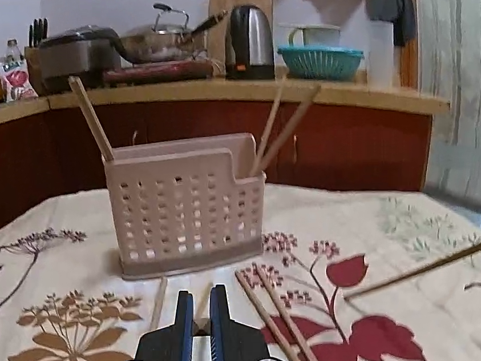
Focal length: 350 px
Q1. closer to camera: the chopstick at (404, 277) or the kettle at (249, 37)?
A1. the chopstick

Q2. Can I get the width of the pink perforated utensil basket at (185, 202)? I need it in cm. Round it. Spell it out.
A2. eighteen centimetres

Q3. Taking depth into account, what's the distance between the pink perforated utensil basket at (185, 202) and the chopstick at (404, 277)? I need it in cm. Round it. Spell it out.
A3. twenty-eight centimetres

